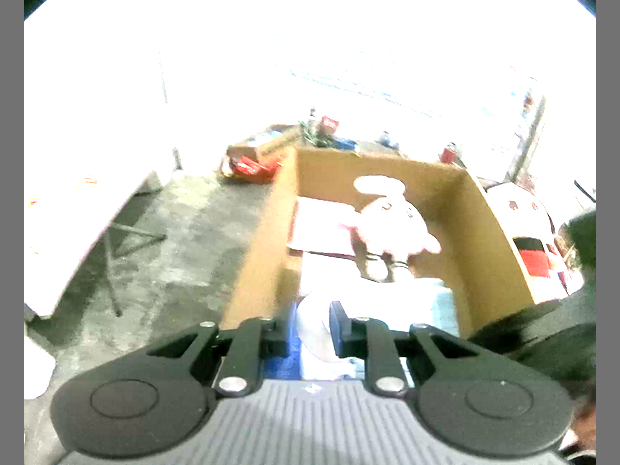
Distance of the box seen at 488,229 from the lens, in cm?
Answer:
29.5cm.
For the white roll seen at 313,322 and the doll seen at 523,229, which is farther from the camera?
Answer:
The doll.
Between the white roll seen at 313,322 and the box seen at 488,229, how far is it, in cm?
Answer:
28.8cm.
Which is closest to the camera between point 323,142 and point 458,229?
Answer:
Point 458,229.
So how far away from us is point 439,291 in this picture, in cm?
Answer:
30.9cm.
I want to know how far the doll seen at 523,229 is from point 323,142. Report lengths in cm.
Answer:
137.3cm.
